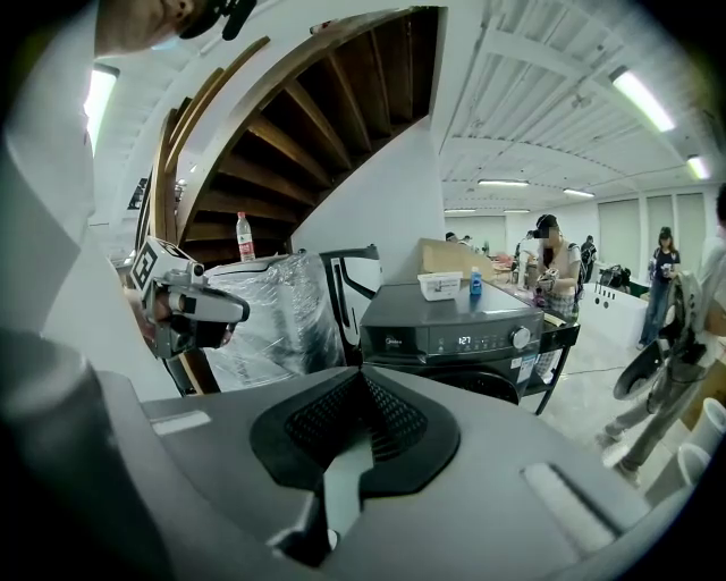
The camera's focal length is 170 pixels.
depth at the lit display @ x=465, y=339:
430 mm
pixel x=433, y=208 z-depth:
1675 mm
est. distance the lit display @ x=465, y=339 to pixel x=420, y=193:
1695 mm
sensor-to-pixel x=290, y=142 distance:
922 mm
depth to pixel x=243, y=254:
681 mm
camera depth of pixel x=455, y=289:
613 mm
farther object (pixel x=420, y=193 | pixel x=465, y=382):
pixel x=420, y=193
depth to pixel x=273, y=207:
1445 mm
